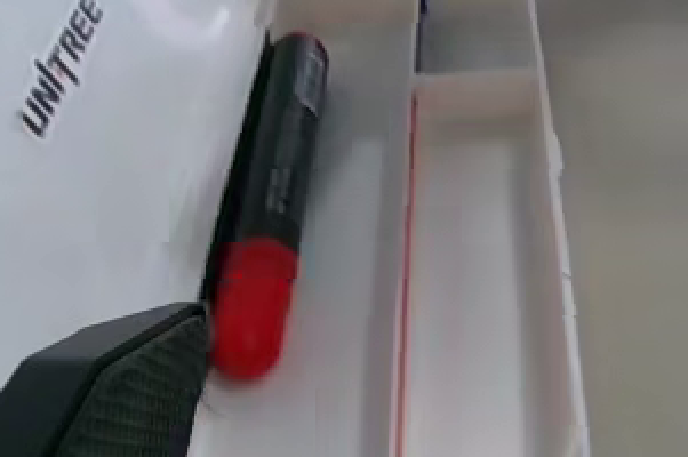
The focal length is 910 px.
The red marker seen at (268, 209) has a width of 1.5cm.
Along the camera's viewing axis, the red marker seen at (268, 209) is 21.1cm out.
